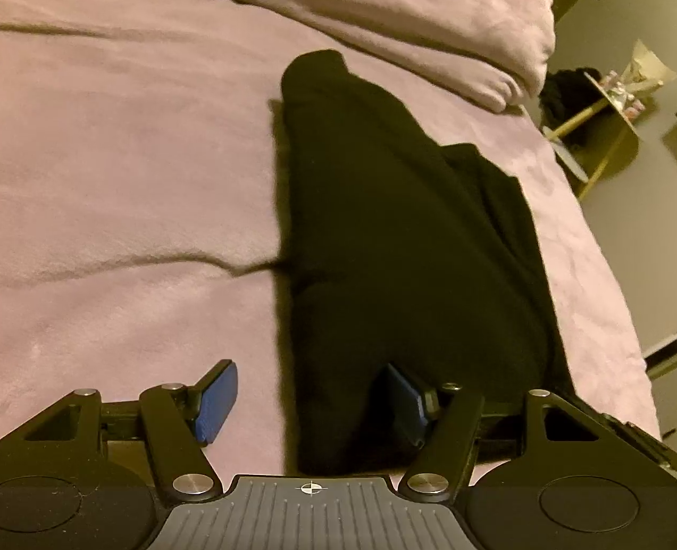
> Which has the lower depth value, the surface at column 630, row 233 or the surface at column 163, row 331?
I'd say the surface at column 163, row 331.
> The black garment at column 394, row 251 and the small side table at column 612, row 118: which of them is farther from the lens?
That's the small side table.
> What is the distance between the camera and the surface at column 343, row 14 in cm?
42.6 centimeters or so.
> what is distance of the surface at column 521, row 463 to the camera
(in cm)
6.4 centimeters from the camera.
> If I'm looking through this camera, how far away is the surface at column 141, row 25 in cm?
Roughly 26.9 centimeters from the viewpoint.
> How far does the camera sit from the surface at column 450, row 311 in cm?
Around 18.4 centimeters.
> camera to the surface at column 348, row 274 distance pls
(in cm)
It's about 18.2 centimeters away.
